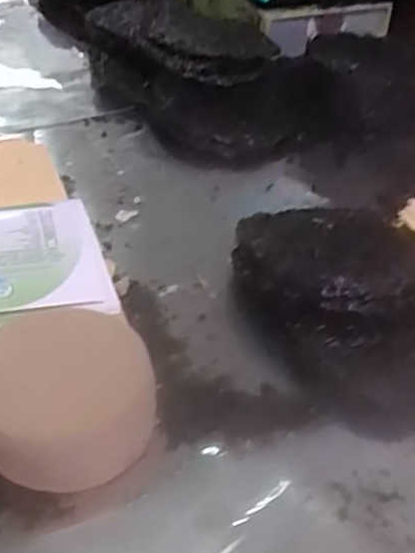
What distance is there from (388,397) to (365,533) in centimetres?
13.1

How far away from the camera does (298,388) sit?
1.945ft

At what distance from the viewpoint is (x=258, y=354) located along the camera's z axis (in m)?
0.624

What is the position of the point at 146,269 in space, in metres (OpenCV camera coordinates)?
(-0.065, -0.006, 0.717)

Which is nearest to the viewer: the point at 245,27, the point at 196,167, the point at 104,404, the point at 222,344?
the point at 104,404

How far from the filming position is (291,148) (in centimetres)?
91.9

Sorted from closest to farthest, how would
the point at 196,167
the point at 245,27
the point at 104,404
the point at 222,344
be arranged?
the point at 104,404 → the point at 222,344 → the point at 196,167 → the point at 245,27

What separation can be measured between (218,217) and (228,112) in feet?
0.593

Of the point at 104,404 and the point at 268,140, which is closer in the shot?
the point at 104,404

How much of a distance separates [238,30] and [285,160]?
0.962 ft

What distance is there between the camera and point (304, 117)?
0.990 meters

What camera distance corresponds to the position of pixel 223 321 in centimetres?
65.7

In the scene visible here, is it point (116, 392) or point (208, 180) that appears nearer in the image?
point (116, 392)

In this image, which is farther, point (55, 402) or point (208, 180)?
point (208, 180)

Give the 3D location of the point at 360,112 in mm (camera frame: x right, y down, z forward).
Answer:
(213, -228, 951)

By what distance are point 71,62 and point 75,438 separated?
2.713ft

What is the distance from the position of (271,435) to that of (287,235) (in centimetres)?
23.6

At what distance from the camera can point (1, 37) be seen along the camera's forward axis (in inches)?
46.33

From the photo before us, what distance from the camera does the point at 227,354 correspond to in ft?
2.068

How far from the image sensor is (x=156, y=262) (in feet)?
2.384

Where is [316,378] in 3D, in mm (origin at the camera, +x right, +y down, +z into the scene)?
(99, 92, 594)

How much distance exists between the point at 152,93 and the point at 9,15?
36.1 cm

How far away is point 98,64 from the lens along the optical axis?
3.467ft
